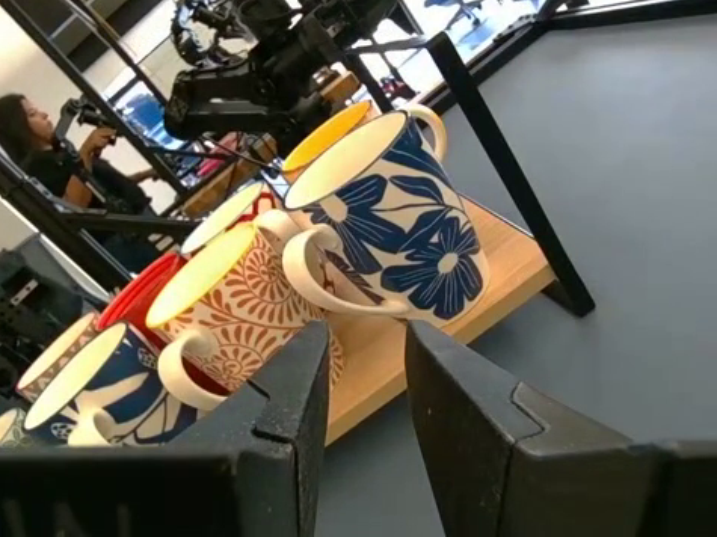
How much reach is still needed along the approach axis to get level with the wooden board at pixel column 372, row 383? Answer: 14.5 centimeters
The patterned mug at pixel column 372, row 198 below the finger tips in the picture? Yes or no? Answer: no
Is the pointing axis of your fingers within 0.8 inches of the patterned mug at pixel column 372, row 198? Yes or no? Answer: yes
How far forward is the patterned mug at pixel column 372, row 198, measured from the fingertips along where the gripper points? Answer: 13.8 centimeters
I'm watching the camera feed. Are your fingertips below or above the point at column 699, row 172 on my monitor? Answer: below
